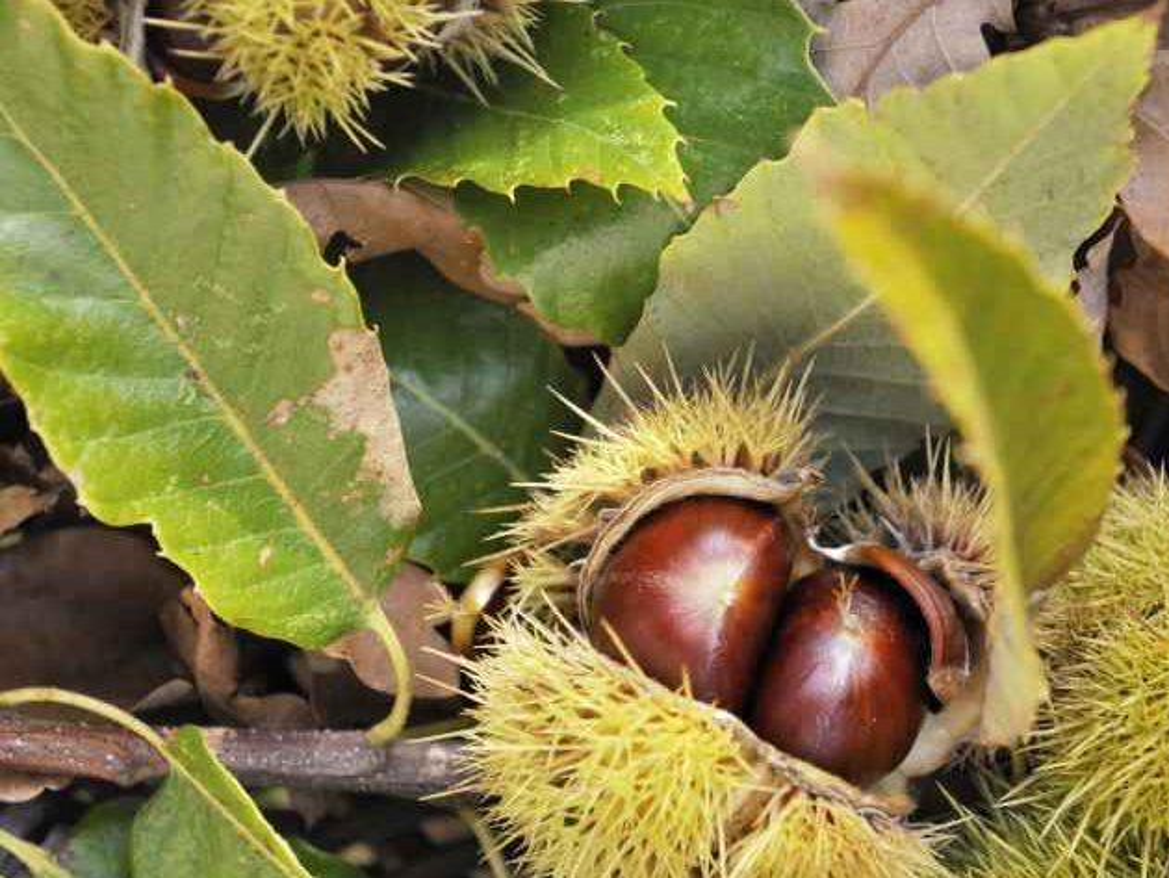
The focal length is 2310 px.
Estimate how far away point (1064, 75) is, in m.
0.295
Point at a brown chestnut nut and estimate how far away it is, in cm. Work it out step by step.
Position in the image: (696, 594)
Endpoints: (646, 672), (756, 503)
Apparent span = √((756 − 646)² + (672 − 503)²) = 202 px
Actual span ≈ 2.7 cm
Distance from the camera = focal length × actual span / apparent span = 2310 × 2.7 / 202 = 30.9 cm
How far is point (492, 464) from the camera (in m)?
0.351
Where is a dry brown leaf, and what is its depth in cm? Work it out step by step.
Position in the image: (414, 231)
Endpoints: (292, 182), (596, 342)
Apparent span = √((596 − 292)² + (342 − 182)²) = 344 px
Actual span ≈ 5.1 cm
Distance from the camera = focal length × actual span / apparent span = 2310 × 5.1 / 344 = 34.2 cm
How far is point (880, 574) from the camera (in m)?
0.316
